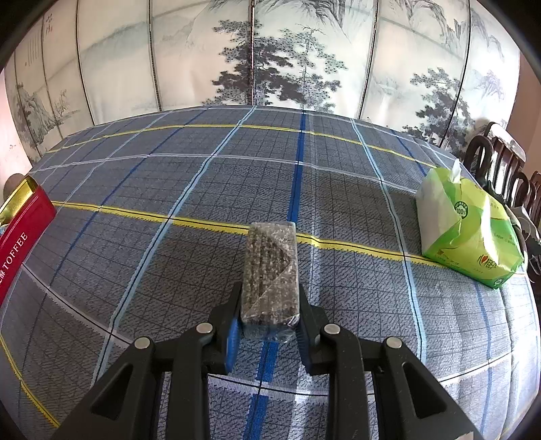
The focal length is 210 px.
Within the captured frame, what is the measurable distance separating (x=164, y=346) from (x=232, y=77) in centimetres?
93.1

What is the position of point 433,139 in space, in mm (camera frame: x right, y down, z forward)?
(862, -487, 726)

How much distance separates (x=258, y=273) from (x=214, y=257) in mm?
55

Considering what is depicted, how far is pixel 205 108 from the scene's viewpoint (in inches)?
15.30

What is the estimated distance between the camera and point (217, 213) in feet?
0.567

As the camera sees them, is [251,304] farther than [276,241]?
No

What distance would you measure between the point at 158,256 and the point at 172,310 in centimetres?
4.7

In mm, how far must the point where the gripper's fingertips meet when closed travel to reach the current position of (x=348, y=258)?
65

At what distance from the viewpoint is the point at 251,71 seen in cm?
65.0

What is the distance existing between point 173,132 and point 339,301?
1.130 feet

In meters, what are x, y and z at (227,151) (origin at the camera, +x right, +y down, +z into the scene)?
(-0.050, -0.105, 0.246)

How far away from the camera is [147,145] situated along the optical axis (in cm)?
27.1

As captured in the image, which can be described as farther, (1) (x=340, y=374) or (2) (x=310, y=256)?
(2) (x=310, y=256)

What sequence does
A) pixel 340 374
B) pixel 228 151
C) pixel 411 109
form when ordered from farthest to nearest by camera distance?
1. pixel 411 109
2. pixel 228 151
3. pixel 340 374

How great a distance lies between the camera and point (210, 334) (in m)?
0.072

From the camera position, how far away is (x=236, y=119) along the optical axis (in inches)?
12.97

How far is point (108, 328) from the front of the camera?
0.101m

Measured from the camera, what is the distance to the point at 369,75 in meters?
0.615

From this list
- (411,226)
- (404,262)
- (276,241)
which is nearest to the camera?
(276,241)

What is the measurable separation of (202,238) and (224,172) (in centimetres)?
9.1

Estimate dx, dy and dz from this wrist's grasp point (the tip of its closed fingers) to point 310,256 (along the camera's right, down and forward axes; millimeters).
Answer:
(30, -21, 18)

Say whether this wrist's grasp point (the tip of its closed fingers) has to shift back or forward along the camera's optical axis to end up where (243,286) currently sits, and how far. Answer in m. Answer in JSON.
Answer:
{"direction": "back", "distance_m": 0.032}

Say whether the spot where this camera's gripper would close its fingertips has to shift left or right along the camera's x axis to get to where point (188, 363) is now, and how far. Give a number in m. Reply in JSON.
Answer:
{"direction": "left", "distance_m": 0.027}

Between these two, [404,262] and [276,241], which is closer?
[276,241]

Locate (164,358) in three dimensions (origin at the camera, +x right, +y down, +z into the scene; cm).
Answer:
(-3.8, 4.7, 6.1)

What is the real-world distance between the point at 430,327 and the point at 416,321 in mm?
15

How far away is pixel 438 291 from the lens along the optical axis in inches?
4.90
